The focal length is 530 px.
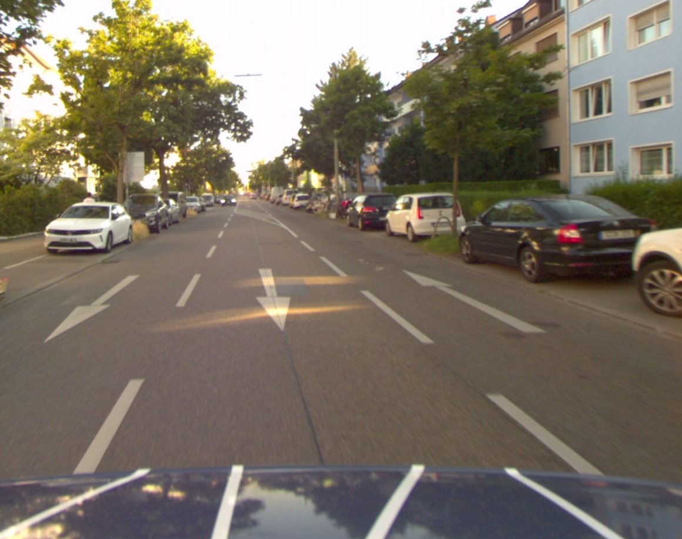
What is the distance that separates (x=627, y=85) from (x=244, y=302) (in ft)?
75.7

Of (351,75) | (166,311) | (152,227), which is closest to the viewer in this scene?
(166,311)

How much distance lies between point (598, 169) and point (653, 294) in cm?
2301

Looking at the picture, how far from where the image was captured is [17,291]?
9178 mm

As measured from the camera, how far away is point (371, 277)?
11303 millimetres

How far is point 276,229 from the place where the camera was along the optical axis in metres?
24.4

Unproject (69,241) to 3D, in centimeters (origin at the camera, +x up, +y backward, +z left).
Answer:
(69, -1324, 733)

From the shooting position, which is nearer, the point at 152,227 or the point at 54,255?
the point at 54,255

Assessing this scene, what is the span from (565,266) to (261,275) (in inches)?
210

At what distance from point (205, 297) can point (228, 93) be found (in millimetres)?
24875

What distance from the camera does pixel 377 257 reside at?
580 inches

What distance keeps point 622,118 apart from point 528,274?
1897cm

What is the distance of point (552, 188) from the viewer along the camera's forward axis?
2959 centimetres

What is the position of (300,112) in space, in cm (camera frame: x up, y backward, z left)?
(1020, -3376, 287)

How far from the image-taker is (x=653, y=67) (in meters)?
23.4

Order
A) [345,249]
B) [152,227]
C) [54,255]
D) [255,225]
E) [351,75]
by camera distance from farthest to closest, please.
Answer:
[255,225], [351,75], [152,227], [345,249], [54,255]

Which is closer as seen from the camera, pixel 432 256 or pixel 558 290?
pixel 558 290

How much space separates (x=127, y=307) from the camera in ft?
25.9

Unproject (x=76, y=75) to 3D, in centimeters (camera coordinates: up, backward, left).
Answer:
(655, -1621, 906)

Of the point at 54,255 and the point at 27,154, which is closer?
the point at 54,255

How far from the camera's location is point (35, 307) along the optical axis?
7.99m

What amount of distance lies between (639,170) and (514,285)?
17906 millimetres

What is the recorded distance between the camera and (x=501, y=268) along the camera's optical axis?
35.7 ft
